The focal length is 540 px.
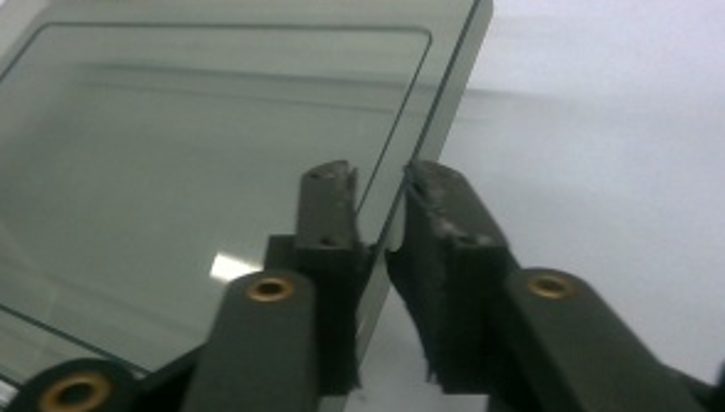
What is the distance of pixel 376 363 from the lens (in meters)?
0.131

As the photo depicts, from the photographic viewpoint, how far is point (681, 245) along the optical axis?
126 mm

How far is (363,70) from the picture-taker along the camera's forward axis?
18.8 cm

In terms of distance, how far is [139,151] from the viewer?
0.655ft

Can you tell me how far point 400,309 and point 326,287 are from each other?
5.9cm

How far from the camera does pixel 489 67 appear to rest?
0.176 metres

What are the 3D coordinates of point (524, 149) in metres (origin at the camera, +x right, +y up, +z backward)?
(0.046, 0.016, -0.154)

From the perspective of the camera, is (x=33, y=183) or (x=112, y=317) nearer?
(x=112, y=317)

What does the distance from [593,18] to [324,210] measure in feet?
0.435

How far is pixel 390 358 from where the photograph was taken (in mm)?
130

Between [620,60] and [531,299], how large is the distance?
0.120m

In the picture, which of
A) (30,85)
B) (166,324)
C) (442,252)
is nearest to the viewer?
(442,252)

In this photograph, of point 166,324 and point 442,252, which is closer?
point 442,252

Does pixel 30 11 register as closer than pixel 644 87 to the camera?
No

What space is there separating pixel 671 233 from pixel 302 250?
95mm

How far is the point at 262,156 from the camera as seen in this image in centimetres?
17.9

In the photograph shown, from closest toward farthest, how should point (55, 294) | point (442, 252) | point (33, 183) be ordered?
point (442, 252) → point (55, 294) → point (33, 183)

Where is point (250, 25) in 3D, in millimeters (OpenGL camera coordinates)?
(-47, 75, -225)

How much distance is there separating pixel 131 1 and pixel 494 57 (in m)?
0.197

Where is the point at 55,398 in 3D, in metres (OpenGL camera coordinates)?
(-0.034, -0.021, -0.057)

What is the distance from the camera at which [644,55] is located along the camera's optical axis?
161 mm

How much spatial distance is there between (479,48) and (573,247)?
0.081 m

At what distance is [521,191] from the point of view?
147 mm
